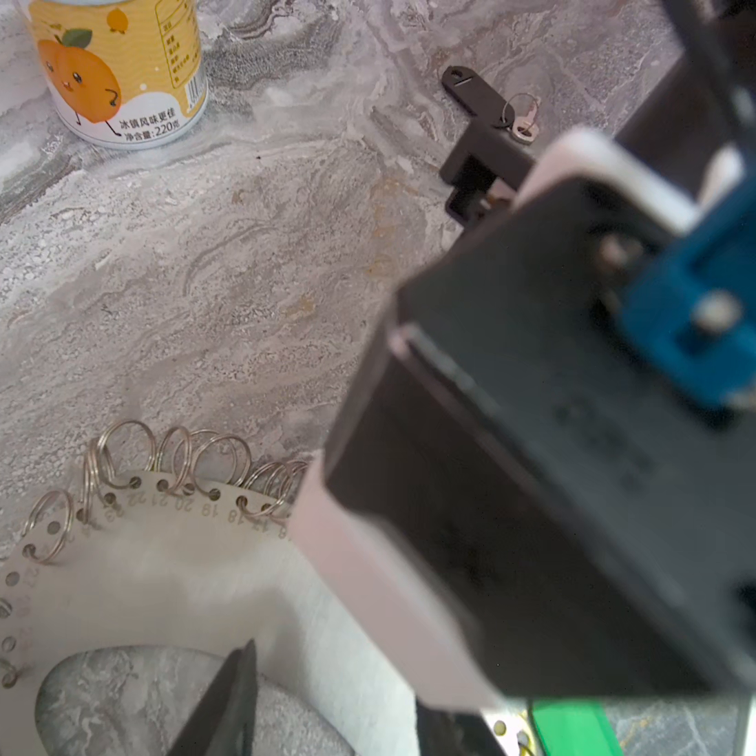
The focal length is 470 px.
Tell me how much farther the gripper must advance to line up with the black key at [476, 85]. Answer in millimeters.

240

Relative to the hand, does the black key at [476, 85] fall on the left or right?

right

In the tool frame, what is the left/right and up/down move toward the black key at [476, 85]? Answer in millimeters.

81 to the right and 121 up

